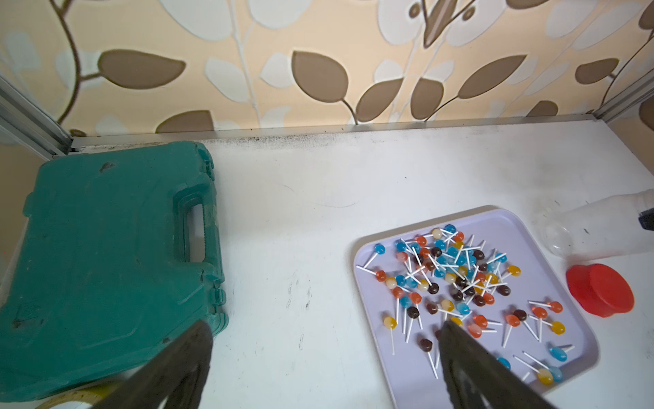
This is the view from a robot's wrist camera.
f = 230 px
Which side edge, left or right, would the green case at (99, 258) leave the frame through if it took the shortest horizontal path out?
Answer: left
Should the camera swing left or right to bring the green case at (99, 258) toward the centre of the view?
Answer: left
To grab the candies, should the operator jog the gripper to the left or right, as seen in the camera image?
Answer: right
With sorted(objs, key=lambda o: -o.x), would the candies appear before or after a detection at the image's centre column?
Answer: before
